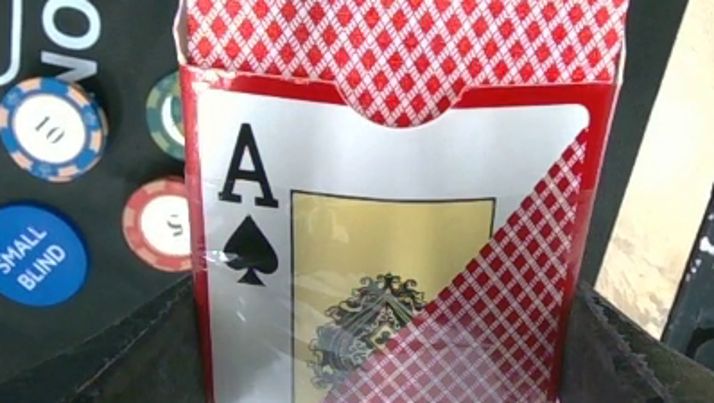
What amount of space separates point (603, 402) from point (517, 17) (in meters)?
0.055

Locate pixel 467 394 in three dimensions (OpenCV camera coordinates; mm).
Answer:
(19, 33, 134)

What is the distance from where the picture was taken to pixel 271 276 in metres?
0.123

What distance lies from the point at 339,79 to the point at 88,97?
218 mm

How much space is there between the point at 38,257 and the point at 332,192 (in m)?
0.268

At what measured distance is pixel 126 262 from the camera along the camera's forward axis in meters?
0.350

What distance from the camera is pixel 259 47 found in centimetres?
11.0

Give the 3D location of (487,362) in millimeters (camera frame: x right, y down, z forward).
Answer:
(22, 27, 130)

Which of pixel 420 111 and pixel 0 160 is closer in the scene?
pixel 420 111

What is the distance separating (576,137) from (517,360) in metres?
0.041

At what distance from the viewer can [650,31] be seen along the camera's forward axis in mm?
291

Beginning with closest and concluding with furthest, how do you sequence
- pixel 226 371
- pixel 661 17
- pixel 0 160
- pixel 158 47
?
pixel 226 371 < pixel 661 17 < pixel 158 47 < pixel 0 160

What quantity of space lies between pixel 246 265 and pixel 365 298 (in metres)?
0.019

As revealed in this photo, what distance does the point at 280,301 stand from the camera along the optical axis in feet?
0.412

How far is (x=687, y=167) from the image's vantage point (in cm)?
31.1

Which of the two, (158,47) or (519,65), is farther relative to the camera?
(158,47)

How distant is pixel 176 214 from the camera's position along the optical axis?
0.320 metres

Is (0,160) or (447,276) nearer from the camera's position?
(447,276)

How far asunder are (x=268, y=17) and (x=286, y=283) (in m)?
0.042

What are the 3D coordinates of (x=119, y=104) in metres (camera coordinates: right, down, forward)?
(-0.096, -0.040, 0.321)

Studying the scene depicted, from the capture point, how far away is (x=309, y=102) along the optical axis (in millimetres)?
111

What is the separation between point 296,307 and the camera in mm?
126

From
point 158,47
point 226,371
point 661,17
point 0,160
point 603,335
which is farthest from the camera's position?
point 0,160
